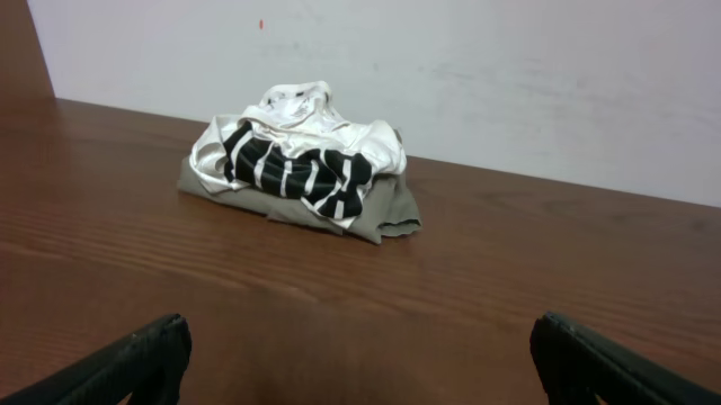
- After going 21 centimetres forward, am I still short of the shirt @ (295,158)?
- yes
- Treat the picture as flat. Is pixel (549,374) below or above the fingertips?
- below
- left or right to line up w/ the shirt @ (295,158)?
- left
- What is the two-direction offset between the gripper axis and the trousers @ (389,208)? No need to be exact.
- 3 centimetres to the right, 11 centimetres down
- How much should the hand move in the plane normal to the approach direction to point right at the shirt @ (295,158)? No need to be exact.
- 7 centimetres to the left, 5 centimetres down
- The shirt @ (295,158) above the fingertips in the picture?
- yes
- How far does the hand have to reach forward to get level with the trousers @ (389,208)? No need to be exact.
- 29 centimetres
